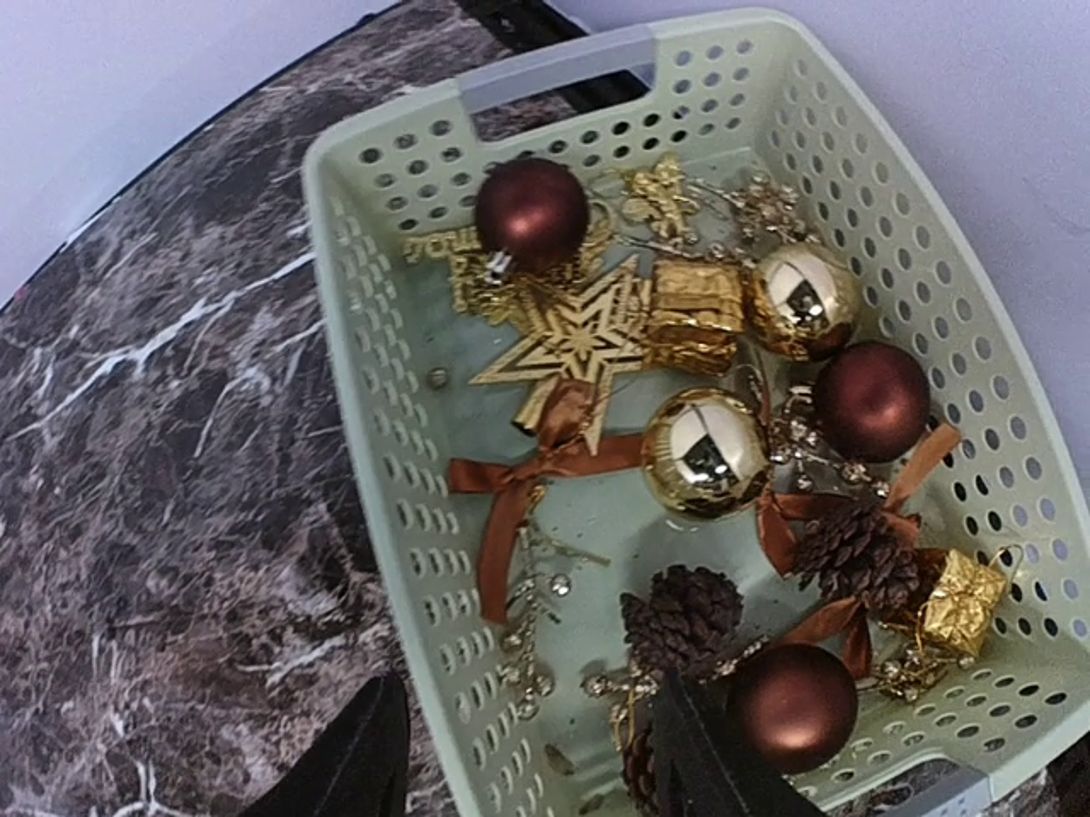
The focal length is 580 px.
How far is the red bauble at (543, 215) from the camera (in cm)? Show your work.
True size ≈ 4.5 cm
Edges: (476, 215), (588, 215)
Size in pixels = 588 − 476 = 112 px
Depth = focal length × true size / size in pixels = 580 × 4.5 / 112 = 23.3 cm
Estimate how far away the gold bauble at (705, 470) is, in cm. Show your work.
True size ≈ 4.5 cm
Edges: (705, 388), (705, 518)
Size in pixels = 518 − 388 = 130 px
Depth = focal length × true size / size in pixels = 580 × 4.5 / 130 = 20.1 cm
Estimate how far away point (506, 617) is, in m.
0.213
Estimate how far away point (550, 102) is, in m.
0.292
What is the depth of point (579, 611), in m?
0.219
